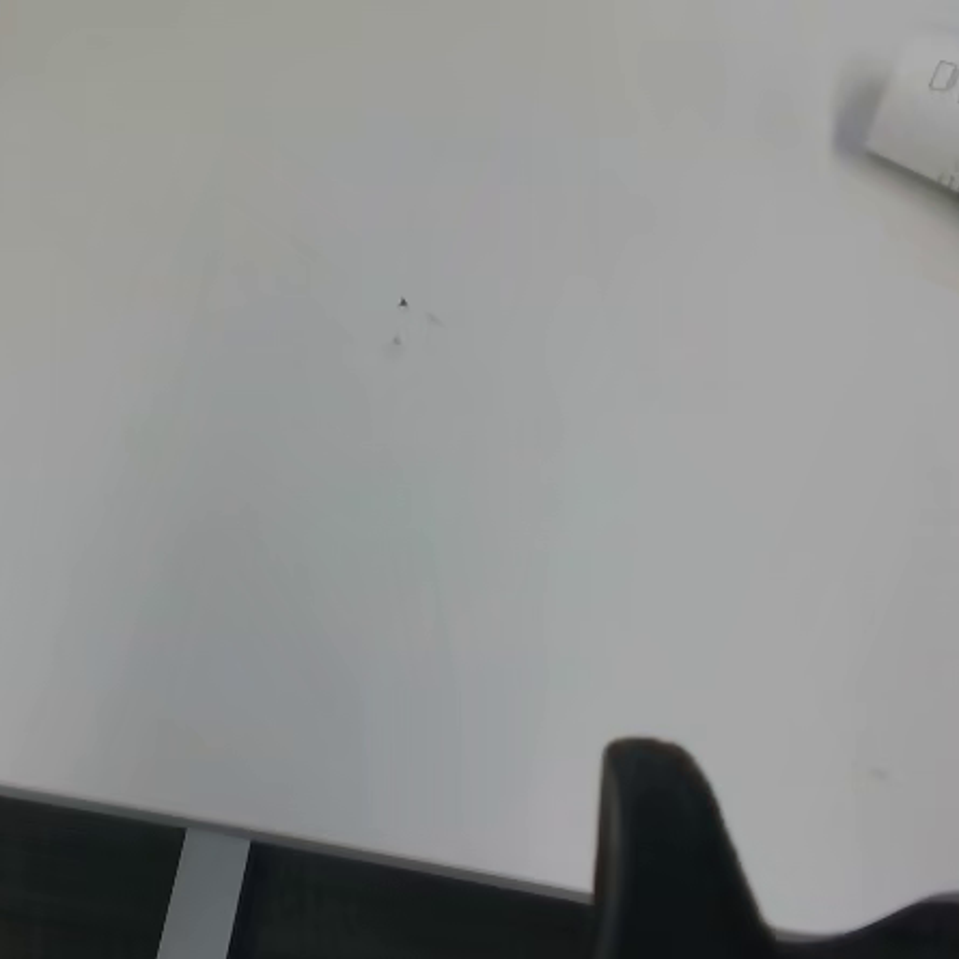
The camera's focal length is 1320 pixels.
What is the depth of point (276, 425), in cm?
54.6
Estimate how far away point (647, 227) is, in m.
0.598
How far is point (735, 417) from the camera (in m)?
0.555
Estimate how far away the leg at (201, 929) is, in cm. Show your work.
Physical span ≈ 5.7 cm
Opposite edges: (165, 922), (230, 936)
Apparent span = √((230 − 165)² + (936 − 922)²) = 66 px
Distance = focal length × physical span / apparent span = 1320 × 5.7 / 66 = 114.0 cm
